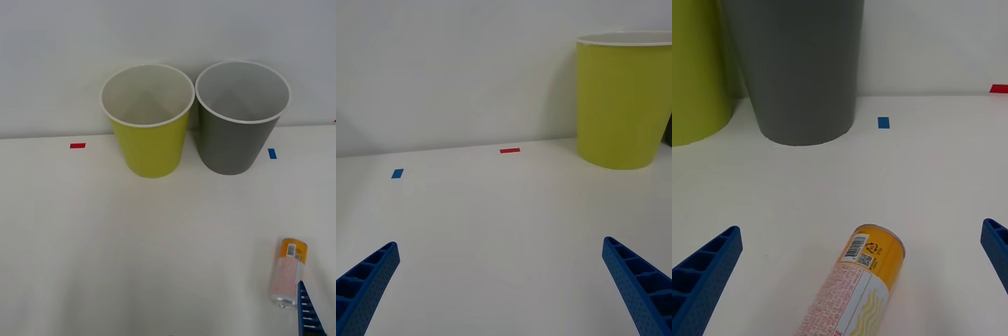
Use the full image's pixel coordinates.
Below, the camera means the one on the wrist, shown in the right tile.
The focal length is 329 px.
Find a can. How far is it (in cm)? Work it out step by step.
Position in the image: (842, 320)
Edge pixels: (811, 306), (876, 333)
Size in the image = sqrt((876 - 811)^2 + (333 - 306)^2) = 70 px
True size ≈ 5.2 cm
Depth = focal length * true size / size in the image = 329 * 5.2 / 70 = 24.4 cm
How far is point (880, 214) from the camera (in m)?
0.38
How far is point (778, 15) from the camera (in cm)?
36.9
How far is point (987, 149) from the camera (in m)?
0.49
